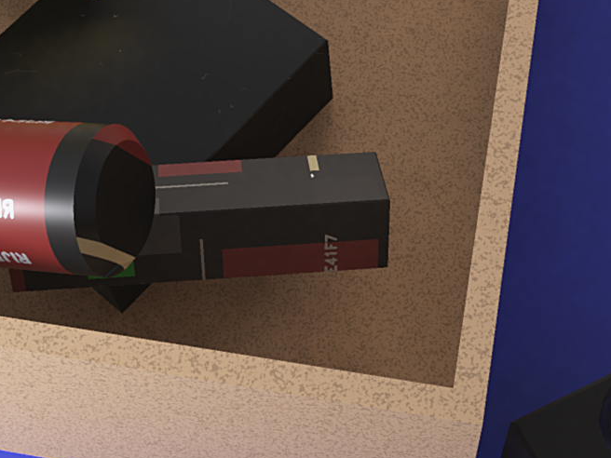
Q: What's nearer the camera in this picture, point 146,14 or point 182,225?
A: Point 182,225
Q: Report the depth value at the box at 253,222.
A: 0.557 m
Q: Distance of point 317,214 from the lens?
A: 0.558 m
Q: What's the distance between point 266,264 and point 33,101?
A: 0.153 m
Q: From where this photo was taken, how far away is point 156,210?
A: 0.552 m
Q: distance from camera to point 266,264?
A: 0.571 m
Q: In this picture, how far from the camera is point 33,101?
A: 0.624 m
